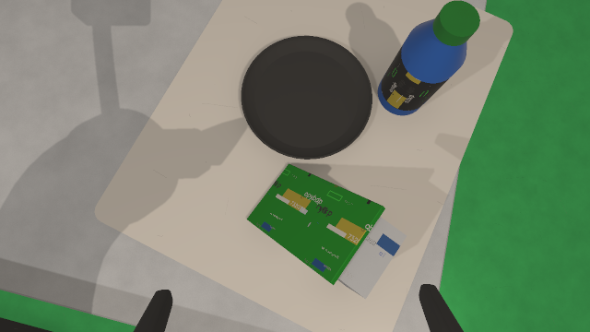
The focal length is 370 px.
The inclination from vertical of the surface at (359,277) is 90 deg.
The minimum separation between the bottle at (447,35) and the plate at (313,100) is 0.4 in.
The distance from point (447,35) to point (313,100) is 6.2 in.
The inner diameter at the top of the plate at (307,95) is 5.3 in.
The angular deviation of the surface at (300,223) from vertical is 45 deg.
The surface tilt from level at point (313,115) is 0 deg.
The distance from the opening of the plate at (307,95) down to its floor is 0.3 in.
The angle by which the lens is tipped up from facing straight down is 12 deg.
